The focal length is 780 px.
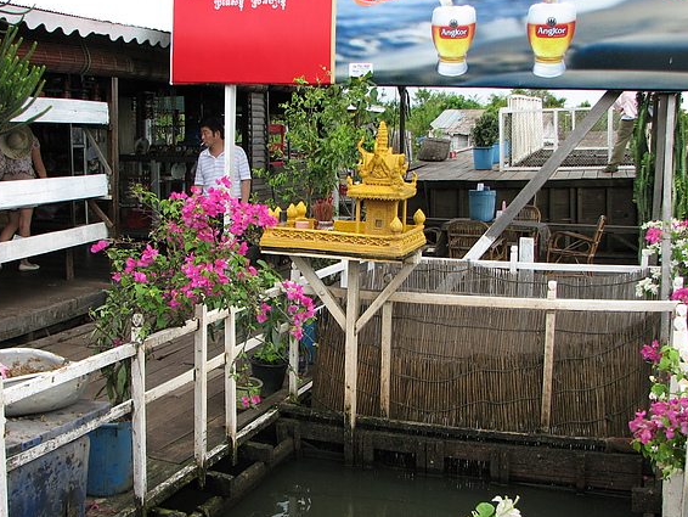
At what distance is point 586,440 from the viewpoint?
5.72 m

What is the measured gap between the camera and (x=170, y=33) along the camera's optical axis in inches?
337

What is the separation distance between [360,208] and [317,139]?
1.16 metres

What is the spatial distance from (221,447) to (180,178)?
626 centimetres

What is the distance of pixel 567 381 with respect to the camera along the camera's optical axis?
5.84 meters

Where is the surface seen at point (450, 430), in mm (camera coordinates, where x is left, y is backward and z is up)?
(-805, -5940, -1298)

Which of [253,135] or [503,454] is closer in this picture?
[503,454]

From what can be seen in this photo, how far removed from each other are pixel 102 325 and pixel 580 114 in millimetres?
13772

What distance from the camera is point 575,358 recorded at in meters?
5.83

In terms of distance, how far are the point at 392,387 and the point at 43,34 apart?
195 inches

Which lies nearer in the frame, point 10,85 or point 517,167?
point 10,85

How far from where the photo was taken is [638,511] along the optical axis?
5327 millimetres

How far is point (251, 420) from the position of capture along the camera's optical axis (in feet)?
20.3

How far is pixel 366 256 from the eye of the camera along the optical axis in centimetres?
551

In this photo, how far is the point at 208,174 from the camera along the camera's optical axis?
8652mm

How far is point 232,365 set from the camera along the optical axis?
544 centimetres

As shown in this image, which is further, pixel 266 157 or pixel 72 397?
pixel 266 157

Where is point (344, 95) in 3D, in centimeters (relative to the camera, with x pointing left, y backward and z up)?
(-1, -717, 149)

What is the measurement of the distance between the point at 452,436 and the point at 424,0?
4201 mm

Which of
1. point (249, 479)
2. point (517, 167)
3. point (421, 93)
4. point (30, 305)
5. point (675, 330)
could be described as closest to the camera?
point (675, 330)

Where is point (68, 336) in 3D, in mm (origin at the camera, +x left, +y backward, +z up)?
(2759, -7873, -780)

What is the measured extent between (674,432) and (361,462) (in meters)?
3.32

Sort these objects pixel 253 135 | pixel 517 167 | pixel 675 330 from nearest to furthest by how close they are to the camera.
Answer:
1. pixel 675 330
2. pixel 253 135
3. pixel 517 167
